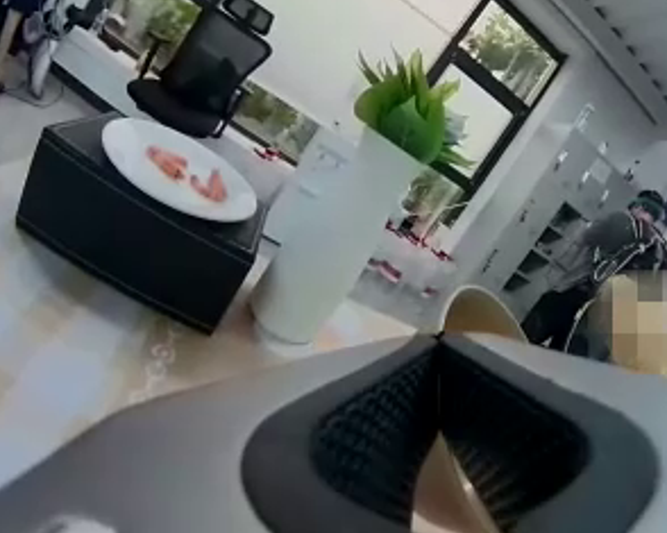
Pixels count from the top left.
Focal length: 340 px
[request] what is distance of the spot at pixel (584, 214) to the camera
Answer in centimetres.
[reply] Roughly 214.7 cm.
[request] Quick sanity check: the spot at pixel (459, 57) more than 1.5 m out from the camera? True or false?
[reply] True.
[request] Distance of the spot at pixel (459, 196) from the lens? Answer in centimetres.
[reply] Roughly 285.4 cm.
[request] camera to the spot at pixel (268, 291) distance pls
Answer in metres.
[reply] Roughly 0.376 m.
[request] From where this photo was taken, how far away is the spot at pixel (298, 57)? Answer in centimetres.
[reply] Roughly 232.7 cm.
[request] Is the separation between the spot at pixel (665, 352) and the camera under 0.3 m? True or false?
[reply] True.
